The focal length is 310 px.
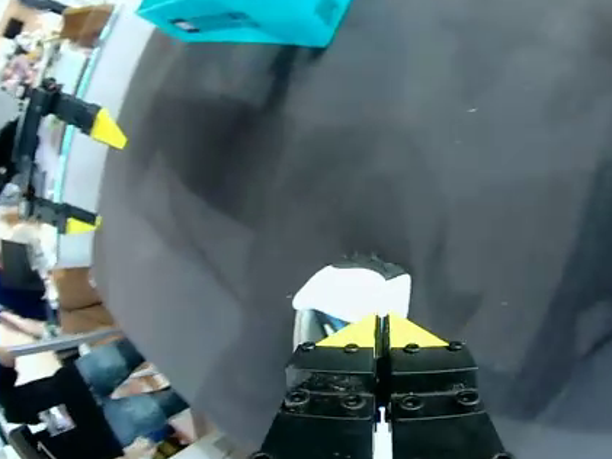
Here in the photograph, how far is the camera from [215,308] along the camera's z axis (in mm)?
438

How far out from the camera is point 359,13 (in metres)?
0.318

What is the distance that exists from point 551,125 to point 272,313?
1.276 ft

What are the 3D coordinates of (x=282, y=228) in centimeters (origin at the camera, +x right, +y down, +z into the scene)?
(-2.8, -0.1, 37.2)

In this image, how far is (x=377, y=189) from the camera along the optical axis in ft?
1.022

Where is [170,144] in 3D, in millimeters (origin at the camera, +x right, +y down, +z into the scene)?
(-251, -142, 499)

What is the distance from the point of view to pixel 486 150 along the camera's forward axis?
9.94 inches

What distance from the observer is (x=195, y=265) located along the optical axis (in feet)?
1.503

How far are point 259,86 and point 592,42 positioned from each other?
0.434m

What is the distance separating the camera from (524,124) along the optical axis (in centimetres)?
23.0

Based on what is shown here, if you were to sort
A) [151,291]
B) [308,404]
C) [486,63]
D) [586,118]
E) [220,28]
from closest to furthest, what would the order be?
[308,404]
[586,118]
[486,63]
[220,28]
[151,291]

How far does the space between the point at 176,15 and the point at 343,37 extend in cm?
27.0

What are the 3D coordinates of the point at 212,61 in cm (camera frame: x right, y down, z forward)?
(-17.6, -27.5, 45.3)

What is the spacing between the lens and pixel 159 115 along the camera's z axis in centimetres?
53.0

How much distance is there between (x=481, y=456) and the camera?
0.046 m

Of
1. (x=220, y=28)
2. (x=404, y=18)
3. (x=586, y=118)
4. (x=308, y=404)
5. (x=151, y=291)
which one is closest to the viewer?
(x=308, y=404)

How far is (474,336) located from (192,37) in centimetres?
62.9

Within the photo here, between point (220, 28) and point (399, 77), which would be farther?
point (220, 28)

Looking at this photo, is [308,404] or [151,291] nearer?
[308,404]

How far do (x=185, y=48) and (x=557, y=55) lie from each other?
62.3 cm

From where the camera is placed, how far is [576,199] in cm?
20.7

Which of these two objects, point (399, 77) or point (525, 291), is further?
point (399, 77)

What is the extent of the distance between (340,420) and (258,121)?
0.387m
